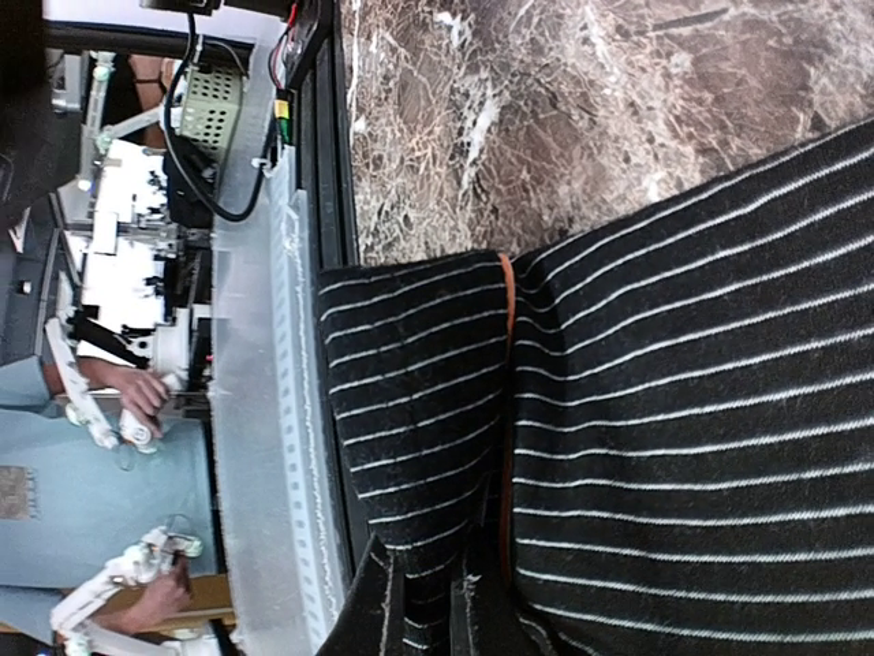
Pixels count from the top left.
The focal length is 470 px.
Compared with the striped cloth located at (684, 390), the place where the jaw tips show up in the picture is lower.
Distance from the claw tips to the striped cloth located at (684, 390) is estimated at 6.6 cm.
